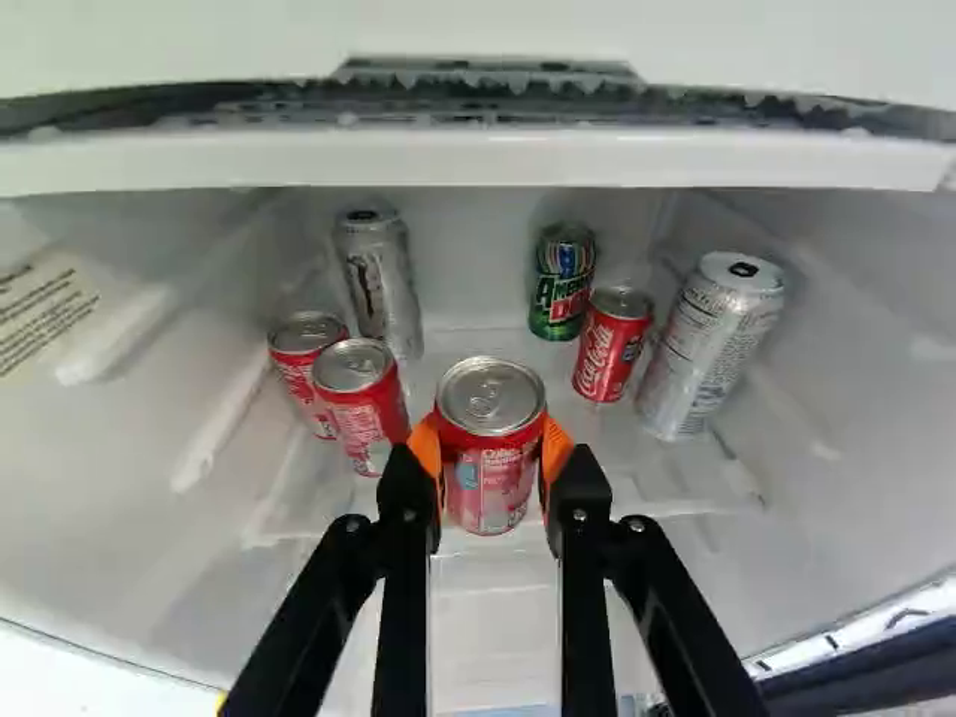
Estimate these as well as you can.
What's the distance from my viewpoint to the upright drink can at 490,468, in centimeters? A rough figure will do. 19 cm
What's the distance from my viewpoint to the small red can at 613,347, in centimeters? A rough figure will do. 33 cm
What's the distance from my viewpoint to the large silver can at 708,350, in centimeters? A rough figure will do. 26 cm
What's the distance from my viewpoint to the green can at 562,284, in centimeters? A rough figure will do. 39 cm
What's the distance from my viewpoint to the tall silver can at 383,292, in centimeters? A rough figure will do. 33 cm
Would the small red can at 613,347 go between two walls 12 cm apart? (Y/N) Y
